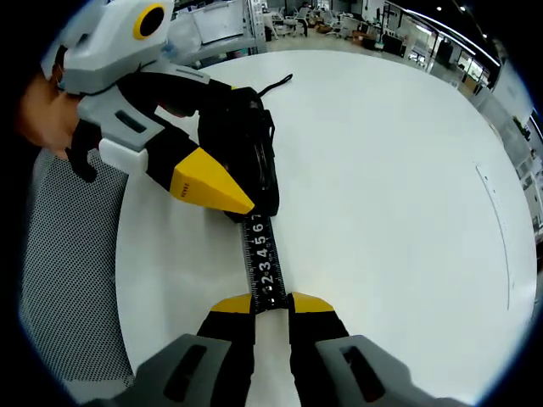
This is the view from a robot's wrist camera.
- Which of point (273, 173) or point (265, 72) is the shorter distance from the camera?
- Point (273, 173)
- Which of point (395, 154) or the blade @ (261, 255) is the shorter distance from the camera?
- The blade @ (261, 255)
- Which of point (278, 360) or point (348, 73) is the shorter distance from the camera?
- Point (278, 360)
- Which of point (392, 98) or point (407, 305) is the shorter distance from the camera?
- Point (407, 305)
